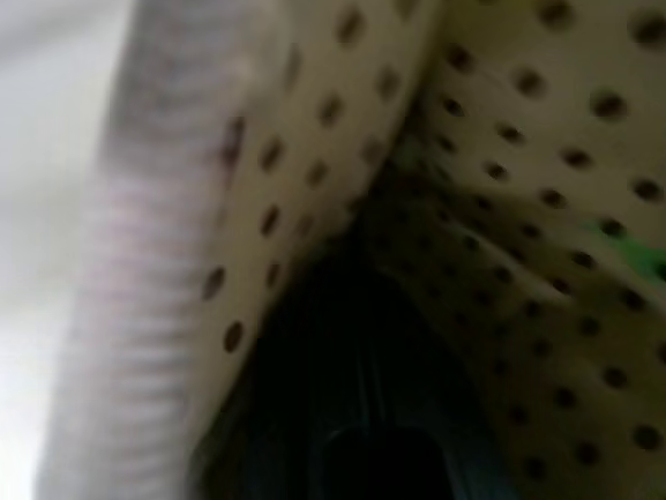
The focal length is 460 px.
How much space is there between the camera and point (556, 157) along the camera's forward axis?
67mm

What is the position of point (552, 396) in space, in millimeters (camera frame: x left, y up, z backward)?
(-35, -23, -73)

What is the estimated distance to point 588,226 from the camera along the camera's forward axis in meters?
0.069

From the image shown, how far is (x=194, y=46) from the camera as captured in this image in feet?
0.228

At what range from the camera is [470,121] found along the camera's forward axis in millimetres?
71

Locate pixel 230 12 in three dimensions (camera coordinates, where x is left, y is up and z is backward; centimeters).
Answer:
(1.6, 3.6, -6.8)

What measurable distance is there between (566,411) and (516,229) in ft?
0.098

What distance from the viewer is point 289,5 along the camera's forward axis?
0.067 m

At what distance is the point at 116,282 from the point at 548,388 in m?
0.071

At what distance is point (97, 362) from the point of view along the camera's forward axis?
0.069m

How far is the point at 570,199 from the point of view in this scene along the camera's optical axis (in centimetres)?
6.9

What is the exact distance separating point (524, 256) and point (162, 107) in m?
0.065

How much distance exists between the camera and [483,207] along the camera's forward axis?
7.9cm

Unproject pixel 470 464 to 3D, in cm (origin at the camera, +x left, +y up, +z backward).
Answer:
(-1.6, -2.5, -5.3)

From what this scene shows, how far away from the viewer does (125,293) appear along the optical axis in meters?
0.070

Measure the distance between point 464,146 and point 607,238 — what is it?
0.026 meters
